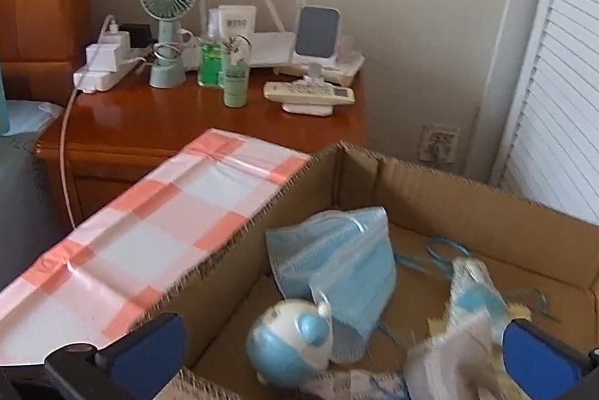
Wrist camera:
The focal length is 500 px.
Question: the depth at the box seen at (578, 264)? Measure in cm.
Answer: About 36.3 cm

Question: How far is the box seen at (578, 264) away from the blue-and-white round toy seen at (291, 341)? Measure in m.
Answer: About 0.244 m

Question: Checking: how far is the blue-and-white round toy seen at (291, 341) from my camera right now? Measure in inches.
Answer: About 9.5 in

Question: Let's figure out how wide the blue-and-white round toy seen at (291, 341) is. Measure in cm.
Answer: About 4.4 cm

